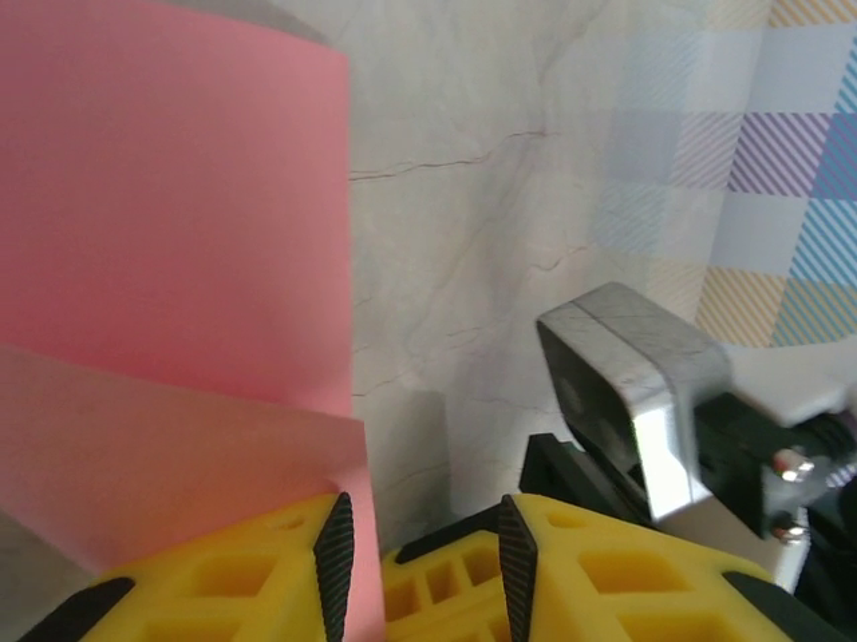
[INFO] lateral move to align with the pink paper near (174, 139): 3.5 cm left
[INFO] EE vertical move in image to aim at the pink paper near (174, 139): Up
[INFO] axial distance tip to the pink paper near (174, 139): 0.9 cm
